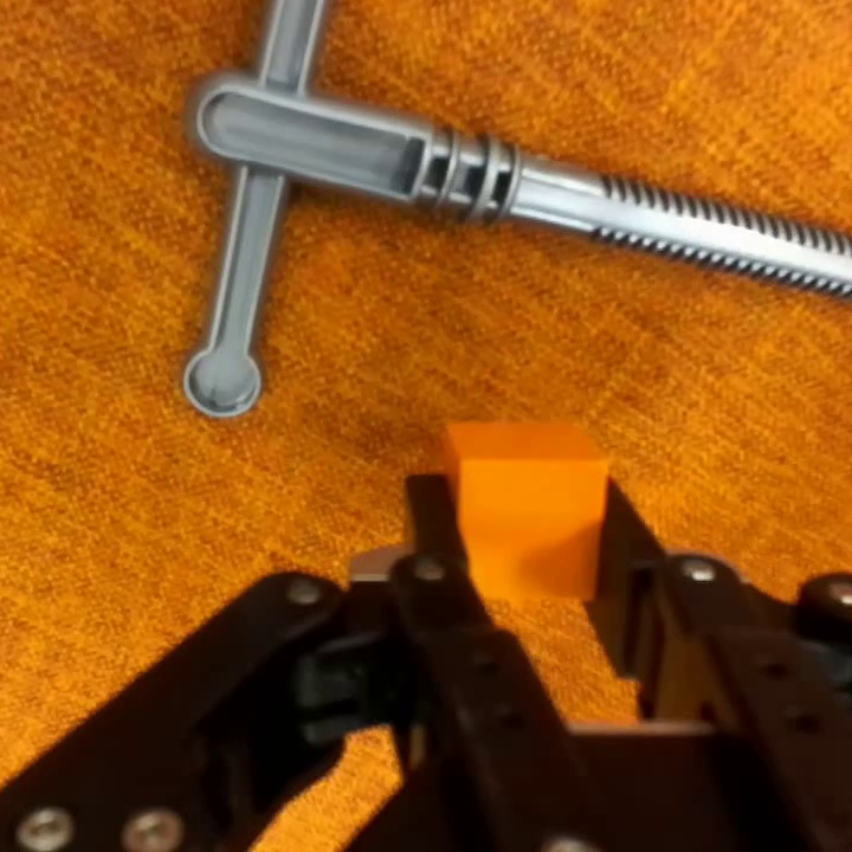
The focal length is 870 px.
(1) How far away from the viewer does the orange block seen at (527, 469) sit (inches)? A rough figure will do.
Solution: 6
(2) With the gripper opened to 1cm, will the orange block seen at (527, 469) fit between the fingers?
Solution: no
